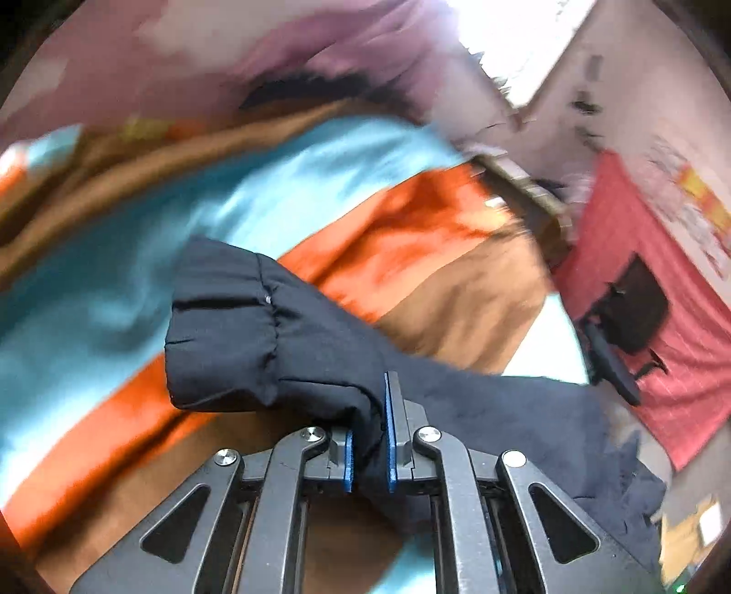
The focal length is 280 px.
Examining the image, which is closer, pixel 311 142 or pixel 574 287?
pixel 311 142

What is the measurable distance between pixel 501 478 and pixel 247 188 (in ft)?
0.73

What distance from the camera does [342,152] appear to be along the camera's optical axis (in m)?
0.25

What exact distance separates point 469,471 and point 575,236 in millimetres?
1723

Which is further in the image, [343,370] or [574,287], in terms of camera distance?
[574,287]

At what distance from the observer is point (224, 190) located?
0.557 feet

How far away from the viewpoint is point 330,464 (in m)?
0.07

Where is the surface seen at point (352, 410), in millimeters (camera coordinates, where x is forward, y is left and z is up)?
(88, 4, -33)

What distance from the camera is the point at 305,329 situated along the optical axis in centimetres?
10.2

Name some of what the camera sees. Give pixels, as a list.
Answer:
- blurred striped cover (136, 255)

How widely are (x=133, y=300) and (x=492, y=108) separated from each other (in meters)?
1.07

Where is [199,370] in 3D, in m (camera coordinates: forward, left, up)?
(0.077, 0.053, -0.020)

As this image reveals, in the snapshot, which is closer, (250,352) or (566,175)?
(250,352)

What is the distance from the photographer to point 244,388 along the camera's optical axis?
8.1 centimetres

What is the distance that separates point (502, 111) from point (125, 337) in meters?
1.16

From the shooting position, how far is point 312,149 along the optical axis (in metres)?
0.23

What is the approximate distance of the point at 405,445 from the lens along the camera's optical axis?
2.93 inches

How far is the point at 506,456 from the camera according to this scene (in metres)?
0.07
